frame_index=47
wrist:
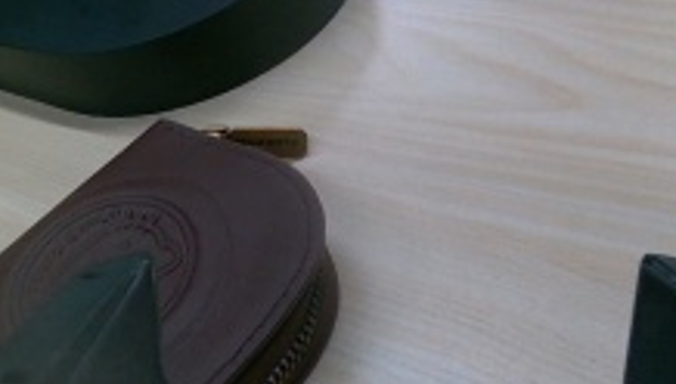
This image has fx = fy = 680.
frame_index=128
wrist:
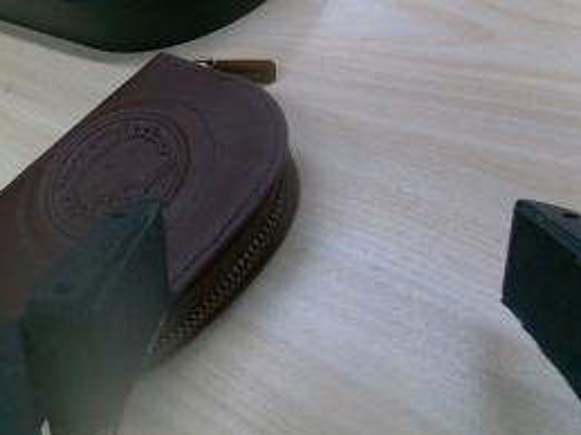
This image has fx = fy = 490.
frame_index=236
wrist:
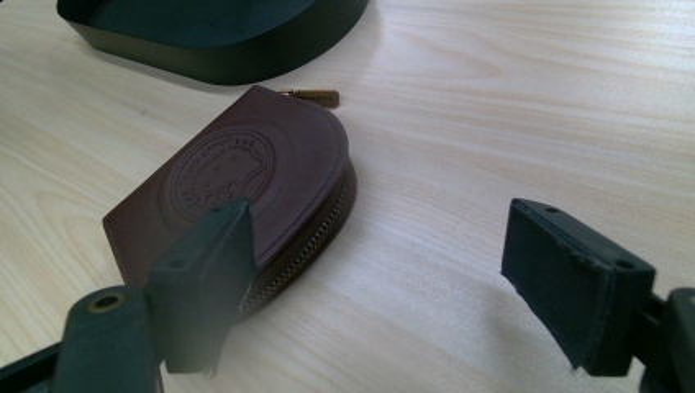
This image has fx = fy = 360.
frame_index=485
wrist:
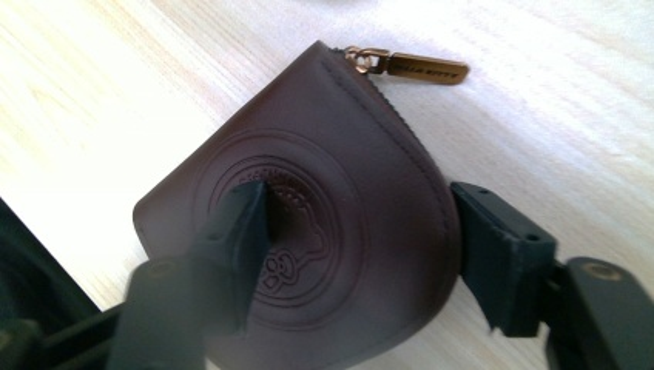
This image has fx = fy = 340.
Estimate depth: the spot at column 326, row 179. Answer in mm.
~97 millimetres
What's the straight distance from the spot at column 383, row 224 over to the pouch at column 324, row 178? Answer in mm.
~21 millimetres
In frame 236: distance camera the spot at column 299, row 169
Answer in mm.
~144 millimetres
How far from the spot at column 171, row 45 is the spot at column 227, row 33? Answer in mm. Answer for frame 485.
~27 millimetres
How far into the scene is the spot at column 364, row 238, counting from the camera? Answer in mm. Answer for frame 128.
~153 millimetres
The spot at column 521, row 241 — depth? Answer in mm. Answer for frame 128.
~90 millimetres
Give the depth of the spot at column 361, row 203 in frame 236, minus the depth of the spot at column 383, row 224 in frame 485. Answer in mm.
68 millimetres
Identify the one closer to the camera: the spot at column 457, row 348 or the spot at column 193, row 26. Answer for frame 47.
the spot at column 457, row 348
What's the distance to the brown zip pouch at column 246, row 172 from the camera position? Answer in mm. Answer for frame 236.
~151 millimetres
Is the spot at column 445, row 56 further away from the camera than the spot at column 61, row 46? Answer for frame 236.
no
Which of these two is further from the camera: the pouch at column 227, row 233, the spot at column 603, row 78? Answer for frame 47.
the spot at column 603, row 78
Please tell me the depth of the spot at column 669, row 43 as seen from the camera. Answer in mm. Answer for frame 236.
~161 millimetres
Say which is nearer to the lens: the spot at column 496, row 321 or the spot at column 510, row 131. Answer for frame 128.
the spot at column 496, row 321
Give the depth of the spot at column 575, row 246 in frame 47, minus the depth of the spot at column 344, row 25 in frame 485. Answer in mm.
60 millimetres
